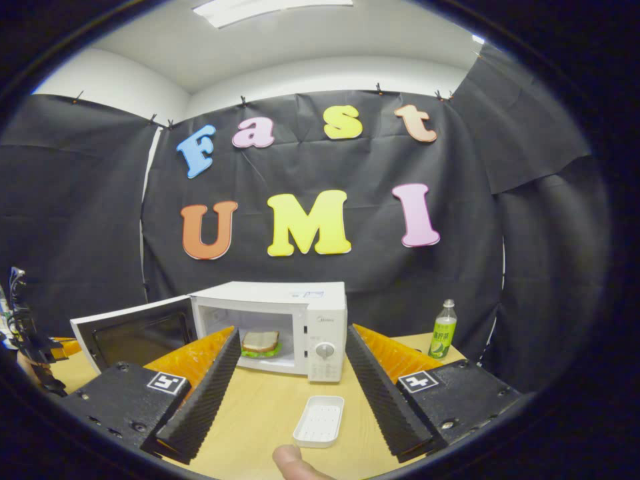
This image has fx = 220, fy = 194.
From the camera, how far is pixel (155, 153) in cm? About 89.0 cm from the camera.
What's the z-distance of the green plastic bottle at pixel (442, 329) from the camera in cm? The camera is 46.1 cm from the green plastic bottle at pixel (442, 329).
Tell me the depth offset from pixel (301, 324) to pixel (227, 262). Use cm. Just about 45.6 cm.
depth from camera for pixel (332, 103)
Use cm. 96.3 cm.
Estimate the distance from the camera to pixel (369, 151). Use cm. Around 94.2 cm.
Can you measure the green plastic bottle at pixel (442, 329) to pixel (155, 153) in cm? Just about 161.1 cm.
Work out how far pixel (171, 245) is from the camera's viewpoint. Use cm. 89.9 cm, roughly.
What's the distance to pixel (415, 129) from the camera position in cm? That's 90.0 cm.
